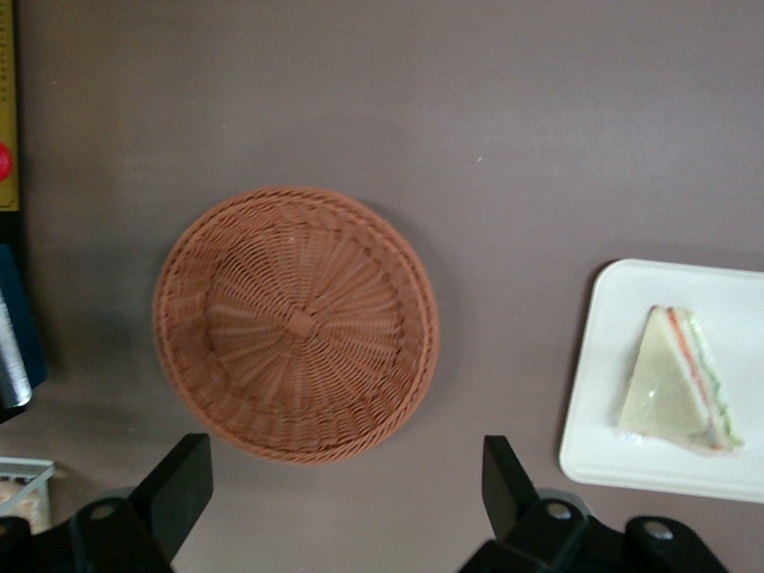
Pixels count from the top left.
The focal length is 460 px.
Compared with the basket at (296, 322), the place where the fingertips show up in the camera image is lower.
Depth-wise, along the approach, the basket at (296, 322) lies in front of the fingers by 34 cm.
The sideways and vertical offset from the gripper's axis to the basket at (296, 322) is 8 cm left and 4 cm down.
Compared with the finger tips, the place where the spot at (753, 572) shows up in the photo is lower.
